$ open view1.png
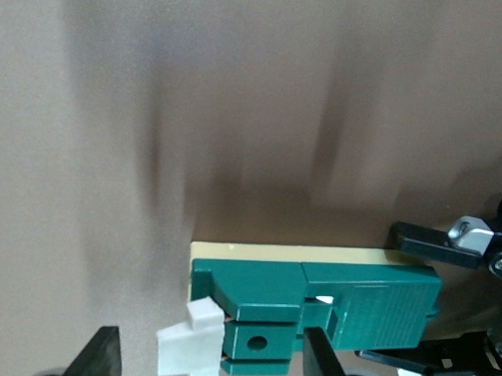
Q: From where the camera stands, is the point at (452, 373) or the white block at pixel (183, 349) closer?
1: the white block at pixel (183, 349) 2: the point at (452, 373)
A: 1
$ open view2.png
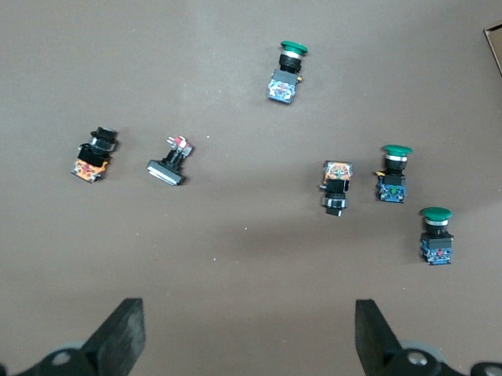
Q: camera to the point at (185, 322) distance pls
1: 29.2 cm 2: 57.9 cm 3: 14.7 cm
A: 2
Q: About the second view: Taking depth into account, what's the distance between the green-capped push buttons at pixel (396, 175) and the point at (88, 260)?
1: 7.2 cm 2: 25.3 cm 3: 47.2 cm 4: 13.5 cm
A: 3
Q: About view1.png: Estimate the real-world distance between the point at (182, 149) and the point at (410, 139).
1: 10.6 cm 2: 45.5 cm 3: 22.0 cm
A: 1
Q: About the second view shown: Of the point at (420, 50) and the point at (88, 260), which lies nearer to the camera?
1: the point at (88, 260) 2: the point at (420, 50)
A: 2
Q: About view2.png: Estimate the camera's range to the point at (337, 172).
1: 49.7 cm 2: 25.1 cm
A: 1
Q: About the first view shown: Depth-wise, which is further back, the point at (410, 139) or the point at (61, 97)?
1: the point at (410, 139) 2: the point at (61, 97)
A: 1
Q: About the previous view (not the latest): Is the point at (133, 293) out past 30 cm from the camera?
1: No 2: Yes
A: 1
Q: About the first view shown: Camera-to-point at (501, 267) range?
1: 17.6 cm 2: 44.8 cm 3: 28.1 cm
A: 1
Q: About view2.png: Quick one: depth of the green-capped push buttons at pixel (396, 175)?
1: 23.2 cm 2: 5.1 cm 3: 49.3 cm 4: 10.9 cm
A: 3
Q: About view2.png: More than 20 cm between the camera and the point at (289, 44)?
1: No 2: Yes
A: 2
